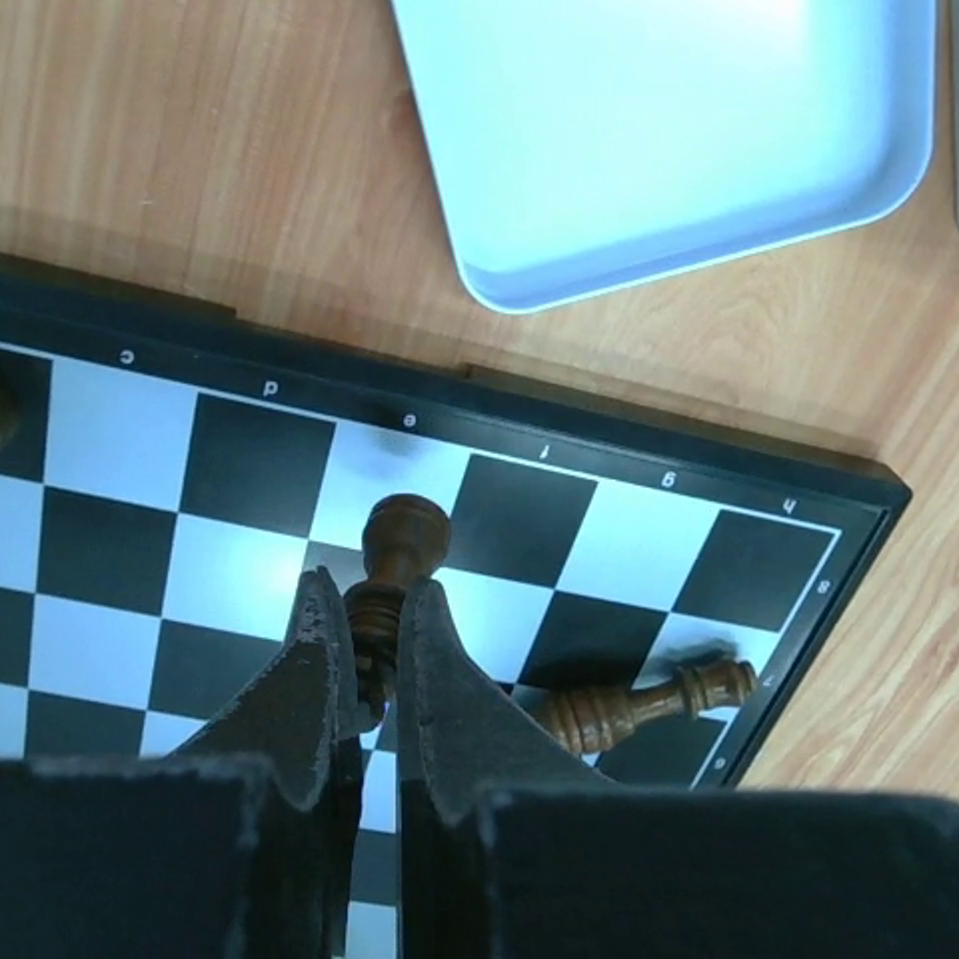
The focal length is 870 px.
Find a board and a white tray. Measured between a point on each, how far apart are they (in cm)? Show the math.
Board: at (48, 620), depth ≈ 21.9 cm
White tray: at (666, 134), depth ≈ 18.2 cm
Gap in the image plane ≈ 18.1 cm
Depth gap = 21.9 − 18.2 = 3.7 cm
Total distance = √(gap in the image plane² + depth gap²) = √(18.1² + 3.7²) = 18.5 cm
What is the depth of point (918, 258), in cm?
19.8
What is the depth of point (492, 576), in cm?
21.6
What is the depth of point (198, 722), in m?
0.236
